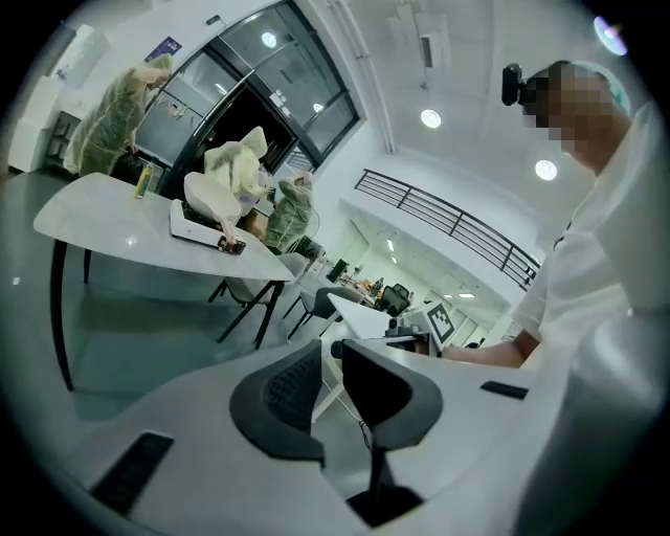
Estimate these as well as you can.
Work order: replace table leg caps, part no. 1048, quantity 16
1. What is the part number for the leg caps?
1048
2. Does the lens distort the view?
Yes, the wide-angle lens visibly curves the scene and leaves the corners dark.
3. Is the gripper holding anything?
No, there is nothing between the gripper's jaws.
4. Has point (271, 337) got more than 0.6m of space between it and the camera?
Yes.
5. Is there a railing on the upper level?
Yes, a dark railing runs along the upper level.
6. Which of the spot at (214, 194) and point (357, 165) is at the front, depth-wise?
spot at (214, 194)
